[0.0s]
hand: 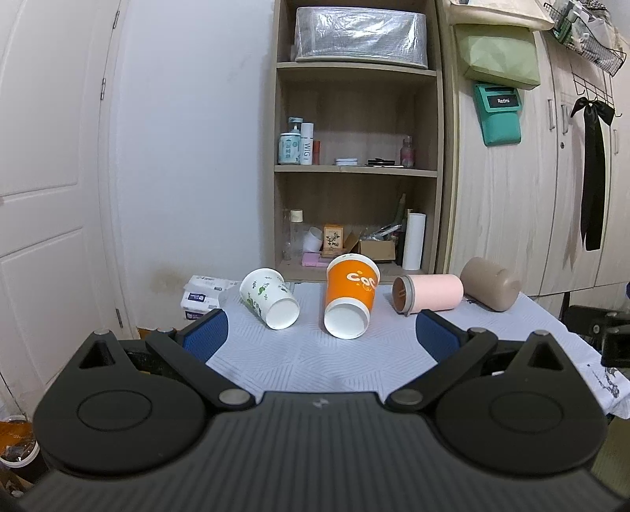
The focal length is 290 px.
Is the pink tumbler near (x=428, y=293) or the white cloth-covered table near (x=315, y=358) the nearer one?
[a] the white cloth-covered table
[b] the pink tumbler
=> a
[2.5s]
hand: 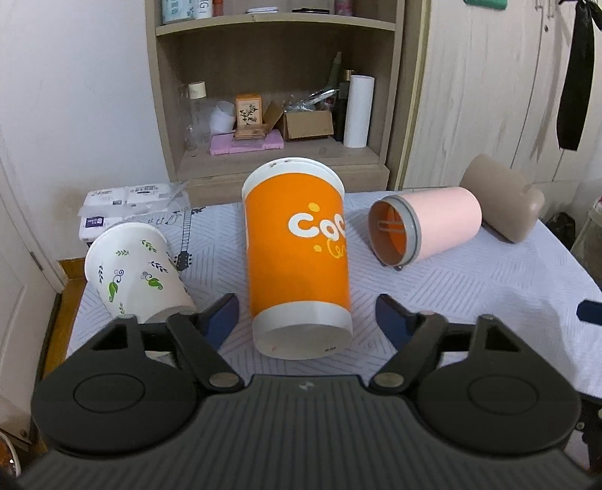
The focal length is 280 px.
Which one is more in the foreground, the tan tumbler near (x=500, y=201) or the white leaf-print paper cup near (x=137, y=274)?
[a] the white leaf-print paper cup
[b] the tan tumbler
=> a
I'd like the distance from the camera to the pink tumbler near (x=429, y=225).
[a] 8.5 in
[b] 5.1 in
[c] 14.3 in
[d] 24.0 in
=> a
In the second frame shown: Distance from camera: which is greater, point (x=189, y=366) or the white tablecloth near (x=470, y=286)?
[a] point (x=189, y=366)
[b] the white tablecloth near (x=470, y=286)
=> b
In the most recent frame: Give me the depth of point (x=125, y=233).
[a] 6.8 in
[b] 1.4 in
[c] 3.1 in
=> a
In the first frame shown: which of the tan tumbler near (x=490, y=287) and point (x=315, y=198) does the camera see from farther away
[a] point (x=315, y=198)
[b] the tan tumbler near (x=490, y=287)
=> a
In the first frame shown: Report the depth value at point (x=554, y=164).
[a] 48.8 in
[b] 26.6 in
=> b
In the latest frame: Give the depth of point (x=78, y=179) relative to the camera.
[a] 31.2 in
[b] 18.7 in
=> a
